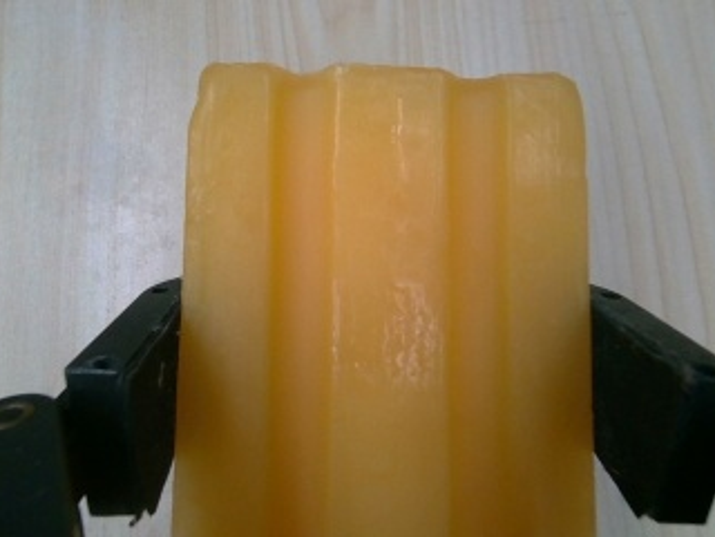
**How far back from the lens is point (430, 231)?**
approximately 8.0 cm

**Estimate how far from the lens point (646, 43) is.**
approximately 20.9 cm

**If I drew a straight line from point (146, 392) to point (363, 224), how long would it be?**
approximately 4.1 cm

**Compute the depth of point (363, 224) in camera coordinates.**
approximately 7.9 cm

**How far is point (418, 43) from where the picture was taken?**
approximately 20.1 cm

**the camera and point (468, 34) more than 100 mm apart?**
yes

